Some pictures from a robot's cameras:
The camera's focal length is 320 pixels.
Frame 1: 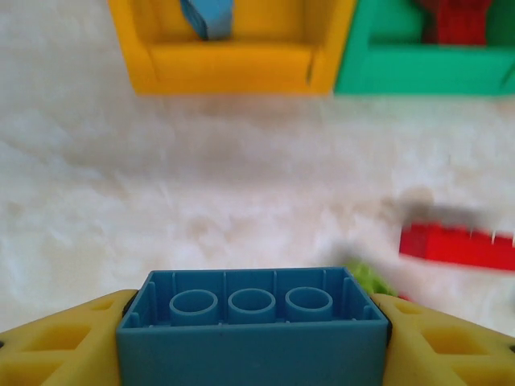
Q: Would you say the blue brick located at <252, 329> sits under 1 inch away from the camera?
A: nope
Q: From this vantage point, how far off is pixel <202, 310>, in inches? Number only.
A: 3.1
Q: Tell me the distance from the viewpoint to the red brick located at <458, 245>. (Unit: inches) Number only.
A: 7.6
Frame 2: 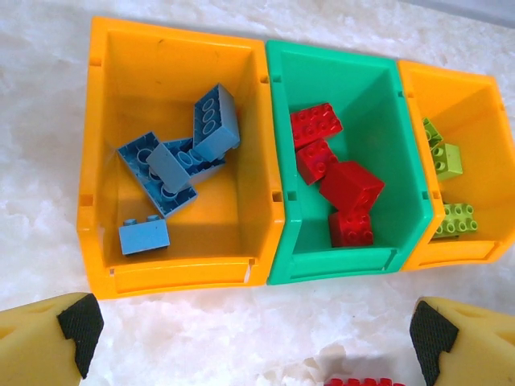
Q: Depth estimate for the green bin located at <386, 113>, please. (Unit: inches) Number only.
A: 10.7
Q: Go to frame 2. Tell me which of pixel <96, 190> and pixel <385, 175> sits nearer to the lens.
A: pixel <96, 190>
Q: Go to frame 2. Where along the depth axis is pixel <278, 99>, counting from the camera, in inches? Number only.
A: 8.9
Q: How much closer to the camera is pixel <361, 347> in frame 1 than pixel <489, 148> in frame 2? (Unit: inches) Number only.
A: 9.1
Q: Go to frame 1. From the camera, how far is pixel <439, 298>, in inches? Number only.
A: 8.7
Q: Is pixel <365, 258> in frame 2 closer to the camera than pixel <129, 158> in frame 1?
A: nope
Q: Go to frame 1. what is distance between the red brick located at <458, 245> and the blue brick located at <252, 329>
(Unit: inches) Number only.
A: 6.9
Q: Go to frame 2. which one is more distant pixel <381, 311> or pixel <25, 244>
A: pixel <381, 311>
